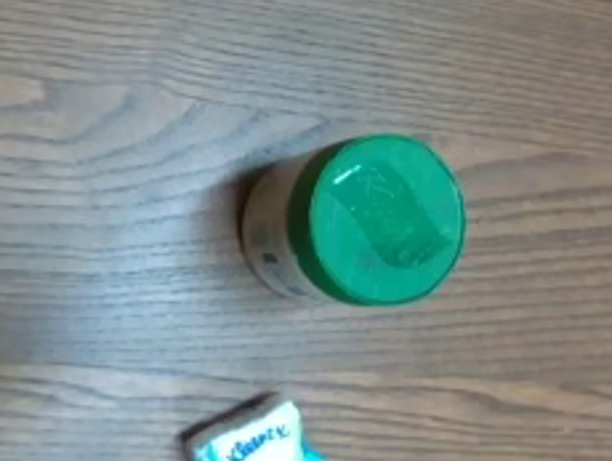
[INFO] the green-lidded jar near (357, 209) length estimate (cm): 9.3
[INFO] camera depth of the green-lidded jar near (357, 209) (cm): 32.1
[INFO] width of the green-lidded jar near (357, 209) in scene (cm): 6.1
